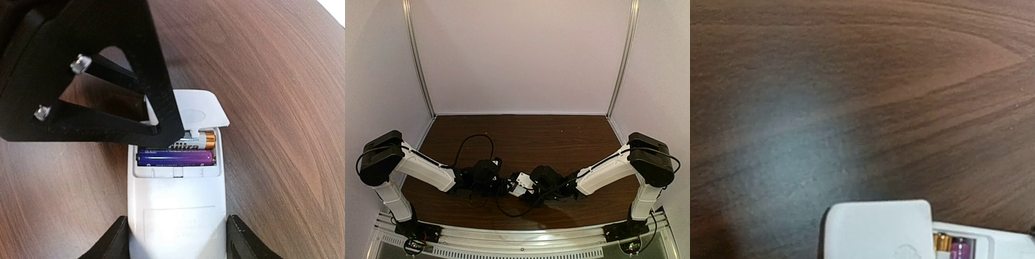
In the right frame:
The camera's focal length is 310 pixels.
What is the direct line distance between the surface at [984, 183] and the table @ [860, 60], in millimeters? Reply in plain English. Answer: The distance of the surface at [984, 183] from the table @ [860, 60] is about 76 mm.
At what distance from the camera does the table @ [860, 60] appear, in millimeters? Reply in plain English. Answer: The table @ [860, 60] is at a depth of 125 mm.
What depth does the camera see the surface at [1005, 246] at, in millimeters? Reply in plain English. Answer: From the viewpoint of this photo, the surface at [1005, 246] is 109 mm away.
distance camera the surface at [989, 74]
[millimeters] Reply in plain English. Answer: The estimated depth of the surface at [989, 74] from the camera is 153 mm.
